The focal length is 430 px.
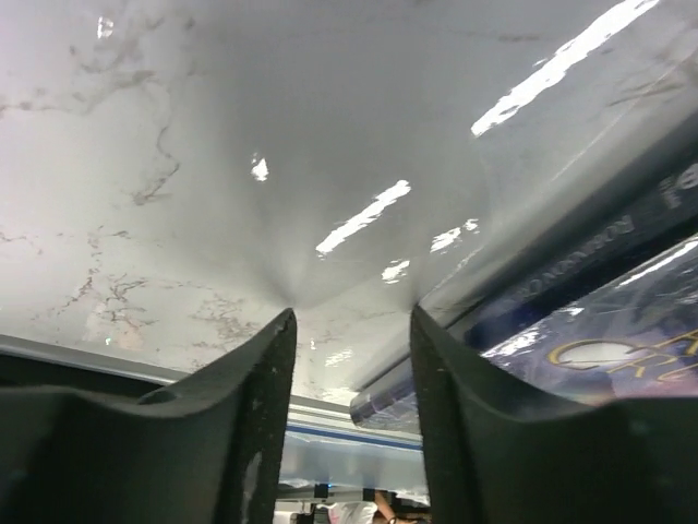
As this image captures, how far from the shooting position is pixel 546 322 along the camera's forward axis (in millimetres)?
119

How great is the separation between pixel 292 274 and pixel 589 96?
91mm

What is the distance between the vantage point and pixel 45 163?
9.5 cm

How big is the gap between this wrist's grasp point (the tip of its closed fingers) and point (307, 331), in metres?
0.032

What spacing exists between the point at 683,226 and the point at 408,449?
0.371 m

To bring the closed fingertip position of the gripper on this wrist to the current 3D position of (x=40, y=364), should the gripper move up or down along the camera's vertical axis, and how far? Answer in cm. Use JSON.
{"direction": "down", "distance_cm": 3.1}

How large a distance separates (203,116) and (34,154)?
4.2cm

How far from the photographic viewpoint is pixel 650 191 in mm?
91

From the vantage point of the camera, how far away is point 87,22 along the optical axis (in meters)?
0.068

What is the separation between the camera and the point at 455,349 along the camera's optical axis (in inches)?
4.16

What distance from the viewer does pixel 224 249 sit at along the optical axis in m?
0.123

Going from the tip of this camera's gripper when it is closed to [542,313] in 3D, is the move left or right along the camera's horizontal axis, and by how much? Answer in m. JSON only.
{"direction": "right", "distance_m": 0.053}

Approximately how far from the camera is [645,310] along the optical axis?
112mm

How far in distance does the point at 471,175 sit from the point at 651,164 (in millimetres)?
37

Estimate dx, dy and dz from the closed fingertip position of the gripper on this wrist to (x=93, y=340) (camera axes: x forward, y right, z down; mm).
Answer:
(40, -116, 15)

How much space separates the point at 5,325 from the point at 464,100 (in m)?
0.203

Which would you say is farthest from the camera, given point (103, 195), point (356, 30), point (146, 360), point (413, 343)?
point (146, 360)

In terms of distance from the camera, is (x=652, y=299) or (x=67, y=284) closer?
(x=652, y=299)

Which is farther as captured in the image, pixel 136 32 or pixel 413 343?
pixel 413 343

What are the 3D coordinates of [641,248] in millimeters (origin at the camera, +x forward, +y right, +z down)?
(95, 64, -4)

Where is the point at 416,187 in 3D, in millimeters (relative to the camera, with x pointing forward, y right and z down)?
(98, 14, -18)

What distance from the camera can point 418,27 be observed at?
67 mm

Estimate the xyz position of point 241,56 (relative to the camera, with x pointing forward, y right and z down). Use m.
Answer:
(0.072, -0.019, -0.035)

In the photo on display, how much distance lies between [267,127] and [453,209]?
0.048 metres

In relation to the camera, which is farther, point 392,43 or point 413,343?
point 413,343

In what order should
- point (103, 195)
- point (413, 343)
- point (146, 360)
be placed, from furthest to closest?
1. point (146, 360)
2. point (413, 343)
3. point (103, 195)

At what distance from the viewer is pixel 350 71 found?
74 millimetres
